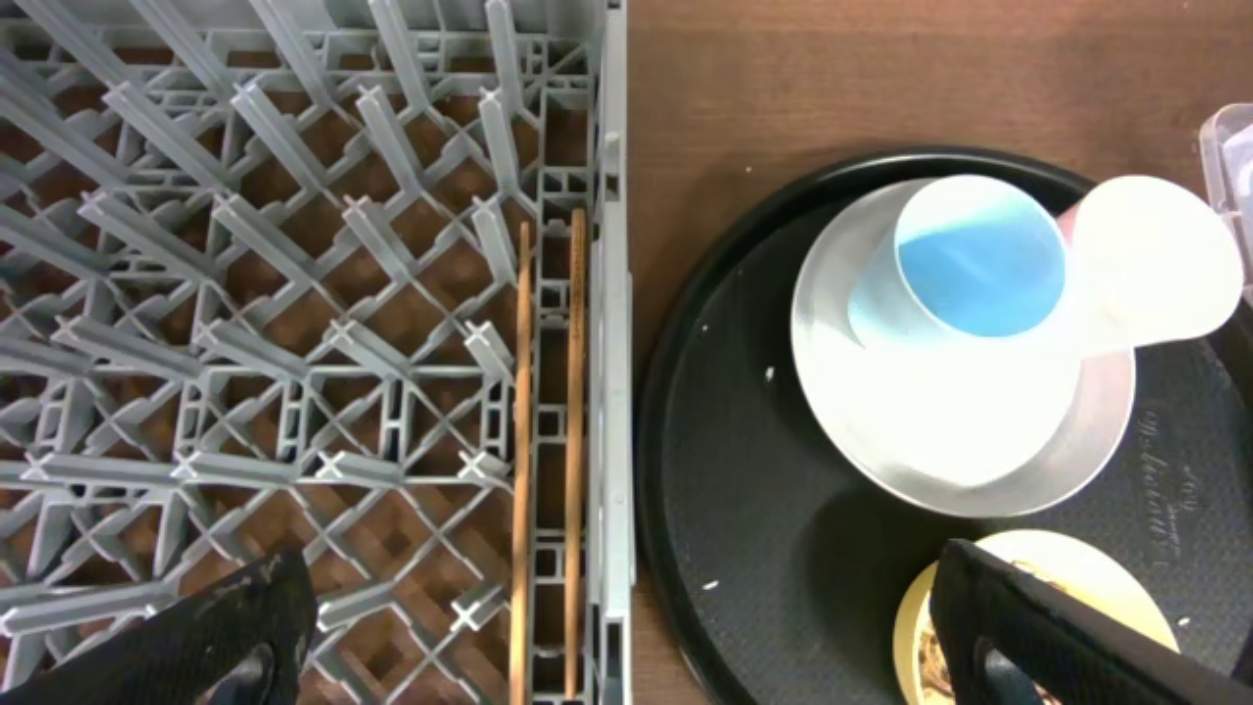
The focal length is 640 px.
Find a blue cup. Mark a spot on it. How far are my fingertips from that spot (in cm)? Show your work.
Where the fingertips would meet: at (621, 578), depth ≈ 9.5 cm
Blue cup: at (964, 275), depth ≈ 30.8 cm
Ahead = object depth − fingertip depth = 30.8 − 9.5 = 21.3 cm
Right of the fingertips ≈ 16.5 cm
Down from the fingertips ≈ -7.2 cm
Distance = √(ahead² + right² + down²) = √(21.3² + 16.5² + (-7.2)²) = 27.9 cm
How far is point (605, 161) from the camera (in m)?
0.265
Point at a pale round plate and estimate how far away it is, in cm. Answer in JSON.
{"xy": [981, 431], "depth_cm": 34.3}
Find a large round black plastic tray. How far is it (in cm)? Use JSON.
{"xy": [786, 549], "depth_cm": 32.4}
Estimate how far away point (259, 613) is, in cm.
8.2
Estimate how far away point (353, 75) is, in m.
0.364
